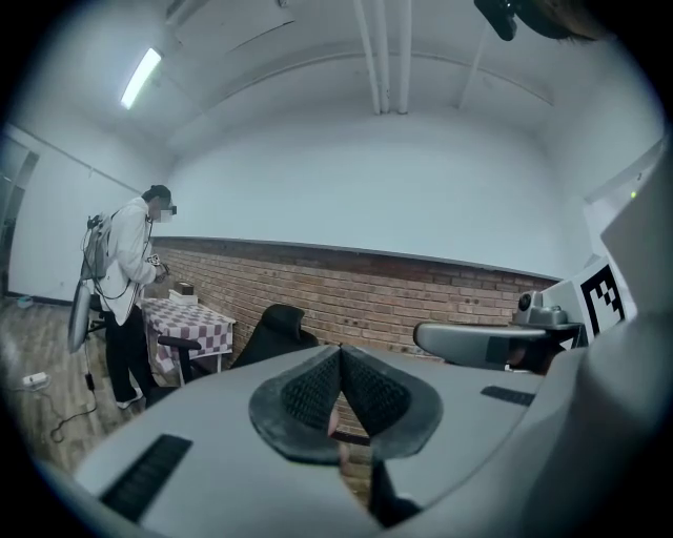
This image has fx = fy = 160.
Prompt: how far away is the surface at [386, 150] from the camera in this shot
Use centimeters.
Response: 100.6

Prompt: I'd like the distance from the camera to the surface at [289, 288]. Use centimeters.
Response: 112.5

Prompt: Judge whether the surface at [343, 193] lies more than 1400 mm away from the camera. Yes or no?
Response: No.

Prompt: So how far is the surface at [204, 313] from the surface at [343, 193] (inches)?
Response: 57.4

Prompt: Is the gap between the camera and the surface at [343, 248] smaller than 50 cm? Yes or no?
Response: No.

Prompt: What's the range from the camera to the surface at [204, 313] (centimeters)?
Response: 108.2

